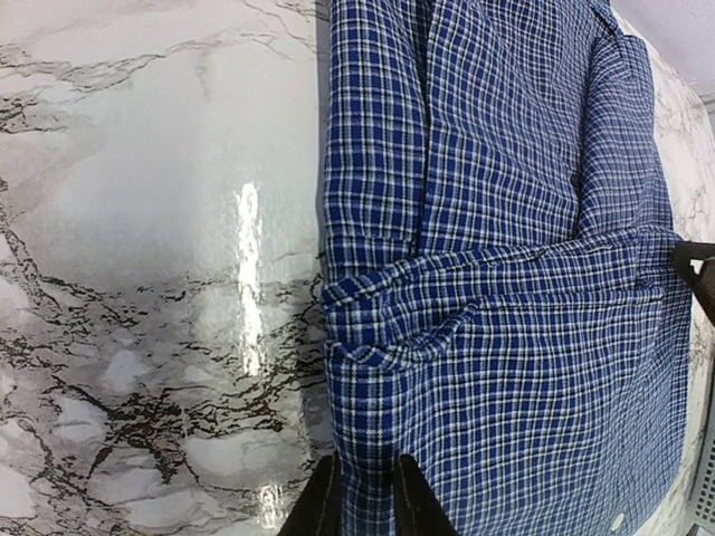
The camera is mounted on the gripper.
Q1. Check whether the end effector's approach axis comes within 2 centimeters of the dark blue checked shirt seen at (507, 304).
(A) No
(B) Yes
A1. A

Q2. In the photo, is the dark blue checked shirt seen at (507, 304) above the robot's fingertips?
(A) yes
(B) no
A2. A

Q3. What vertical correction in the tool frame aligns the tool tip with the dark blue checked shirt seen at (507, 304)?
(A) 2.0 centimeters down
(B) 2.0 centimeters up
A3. B

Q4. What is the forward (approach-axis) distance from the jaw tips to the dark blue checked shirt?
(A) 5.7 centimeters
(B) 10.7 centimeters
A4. A

